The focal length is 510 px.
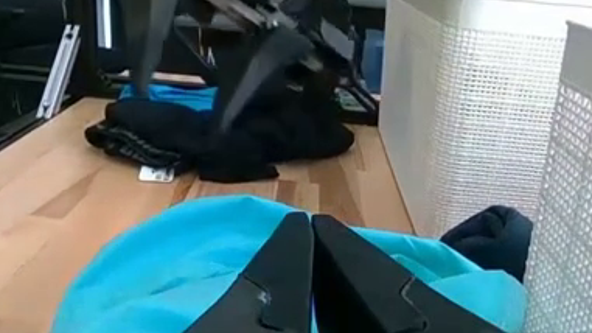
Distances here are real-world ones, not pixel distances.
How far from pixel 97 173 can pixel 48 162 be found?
0.063 m

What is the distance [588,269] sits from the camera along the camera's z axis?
0.194 metres

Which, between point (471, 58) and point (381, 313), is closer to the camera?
point (381, 313)

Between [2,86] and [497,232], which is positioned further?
[2,86]

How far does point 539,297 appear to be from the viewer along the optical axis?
23.6 cm

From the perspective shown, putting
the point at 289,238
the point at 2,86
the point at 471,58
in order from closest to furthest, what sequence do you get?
the point at 289,238 → the point at 471,58 → the point at 2,86

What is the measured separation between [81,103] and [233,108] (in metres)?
0.541

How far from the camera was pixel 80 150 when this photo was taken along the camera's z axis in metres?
0.588

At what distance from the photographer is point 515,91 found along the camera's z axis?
1.277 ft

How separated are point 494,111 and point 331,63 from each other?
141 millimetres

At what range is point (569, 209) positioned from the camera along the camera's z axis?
20.8 centimetres

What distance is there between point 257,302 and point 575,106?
0.183 meters

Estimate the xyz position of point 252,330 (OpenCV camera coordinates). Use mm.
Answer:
(-5, 19, 61)

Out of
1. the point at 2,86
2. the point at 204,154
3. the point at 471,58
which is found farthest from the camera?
the point at 2,86

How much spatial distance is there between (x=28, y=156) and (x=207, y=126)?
20.6cm

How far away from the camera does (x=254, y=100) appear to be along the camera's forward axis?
651 millimetres

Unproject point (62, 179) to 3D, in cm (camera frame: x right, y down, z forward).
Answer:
(-24.4, 1.4, 51.6)

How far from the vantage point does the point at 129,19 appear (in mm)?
275

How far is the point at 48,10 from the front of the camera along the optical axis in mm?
2134

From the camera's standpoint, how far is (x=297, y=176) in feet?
1.889

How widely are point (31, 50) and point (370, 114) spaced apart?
197.1 centimetres

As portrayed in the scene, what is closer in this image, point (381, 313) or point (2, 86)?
point (381, 313)

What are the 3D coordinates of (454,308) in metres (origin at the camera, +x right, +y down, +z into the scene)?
(0.021, 0.019, 0.069)
